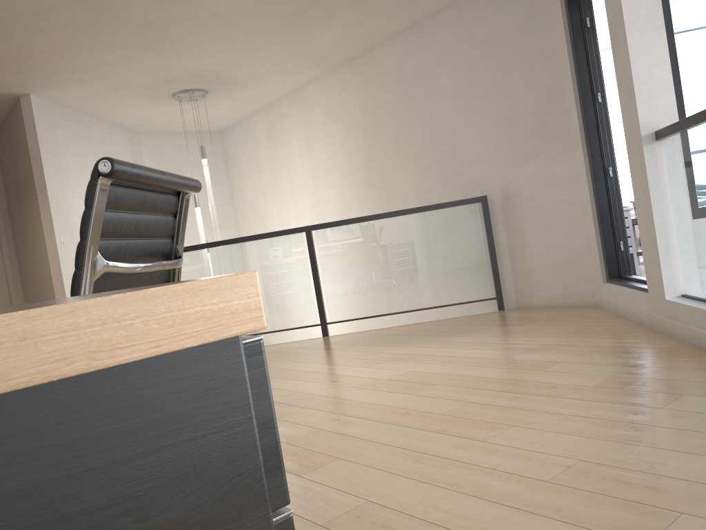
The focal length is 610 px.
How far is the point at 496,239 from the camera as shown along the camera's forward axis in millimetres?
5343

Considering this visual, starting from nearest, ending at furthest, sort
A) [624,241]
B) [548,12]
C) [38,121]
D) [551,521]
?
[551,521]
[624,241]
[548,12]
[38,121]

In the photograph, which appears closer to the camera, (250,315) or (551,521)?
(250,315)

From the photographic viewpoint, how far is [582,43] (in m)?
4.33

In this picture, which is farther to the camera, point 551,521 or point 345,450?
point 345,450

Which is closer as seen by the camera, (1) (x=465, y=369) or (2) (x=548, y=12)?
(1) (x=465, y=369)

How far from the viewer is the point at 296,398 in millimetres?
3278

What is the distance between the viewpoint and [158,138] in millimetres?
8268

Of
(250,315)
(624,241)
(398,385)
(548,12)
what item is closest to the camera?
(250,315)

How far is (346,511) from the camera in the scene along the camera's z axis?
177 centimetres

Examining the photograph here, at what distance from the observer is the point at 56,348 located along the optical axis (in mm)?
342

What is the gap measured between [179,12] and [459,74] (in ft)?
7.84

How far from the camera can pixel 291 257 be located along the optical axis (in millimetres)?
5484

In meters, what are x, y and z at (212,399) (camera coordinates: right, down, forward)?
(-0.09, 0.09, 0.40)

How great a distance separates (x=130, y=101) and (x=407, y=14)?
3.17 m

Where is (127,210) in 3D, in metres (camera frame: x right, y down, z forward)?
(-0.48, -0.12, 1.30)

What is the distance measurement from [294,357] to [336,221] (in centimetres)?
136

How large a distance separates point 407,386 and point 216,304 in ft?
9.26

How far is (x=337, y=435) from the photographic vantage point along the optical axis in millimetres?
2507

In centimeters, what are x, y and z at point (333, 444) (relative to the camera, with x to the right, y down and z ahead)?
(-8, 70, 240)

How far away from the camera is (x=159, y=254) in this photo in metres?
1.49

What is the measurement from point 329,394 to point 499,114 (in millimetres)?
3027

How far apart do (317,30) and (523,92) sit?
1.90m
